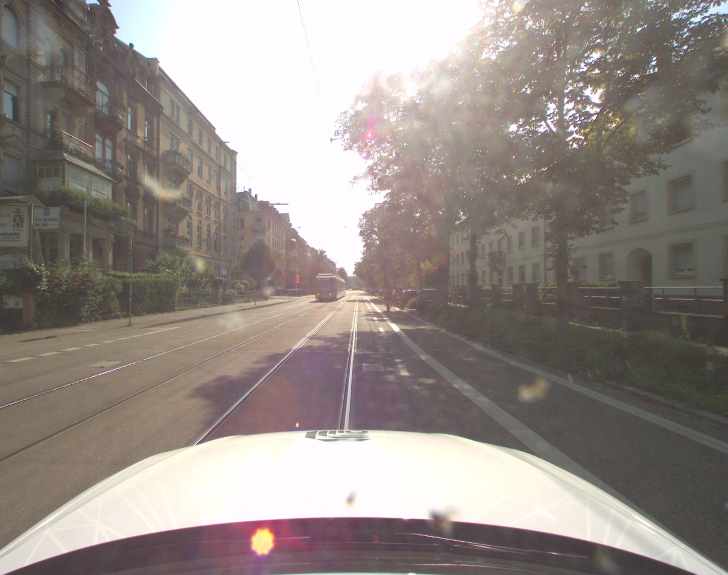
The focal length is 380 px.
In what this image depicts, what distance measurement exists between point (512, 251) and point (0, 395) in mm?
38550

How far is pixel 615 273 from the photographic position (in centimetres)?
2345

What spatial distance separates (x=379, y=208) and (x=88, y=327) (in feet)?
78.3

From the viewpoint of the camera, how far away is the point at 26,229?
12.5m

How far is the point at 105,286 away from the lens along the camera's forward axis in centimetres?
1595

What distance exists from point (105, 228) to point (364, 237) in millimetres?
41816

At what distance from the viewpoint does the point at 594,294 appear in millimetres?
17670

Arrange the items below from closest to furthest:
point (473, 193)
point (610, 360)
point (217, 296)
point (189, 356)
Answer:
1. point (610, 360)
2. point (189, 356)
3. point (473, 193)
4. point (217, 296)

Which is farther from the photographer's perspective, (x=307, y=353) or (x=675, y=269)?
(x=675, y=269)

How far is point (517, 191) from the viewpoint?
1366cm

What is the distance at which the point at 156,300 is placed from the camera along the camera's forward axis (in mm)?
20340

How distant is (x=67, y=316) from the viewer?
13.9 m

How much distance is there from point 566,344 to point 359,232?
54.1 metres

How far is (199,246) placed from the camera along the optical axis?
134ft

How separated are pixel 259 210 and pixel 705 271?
208ft

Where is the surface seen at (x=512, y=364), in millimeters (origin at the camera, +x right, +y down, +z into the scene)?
(2954, 1533, 8042)

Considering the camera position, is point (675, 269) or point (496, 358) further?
point (675, 269)

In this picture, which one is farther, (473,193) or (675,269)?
(675,269)

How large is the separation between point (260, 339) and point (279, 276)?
68025 mm

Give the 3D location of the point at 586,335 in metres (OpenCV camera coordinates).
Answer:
(4.33, 0.93, 7.98)

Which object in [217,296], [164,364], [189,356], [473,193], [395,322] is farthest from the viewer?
[217,296]

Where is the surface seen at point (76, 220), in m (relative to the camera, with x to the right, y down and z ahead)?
(-15.45, -3.56, 19.32)

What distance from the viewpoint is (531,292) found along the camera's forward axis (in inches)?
805
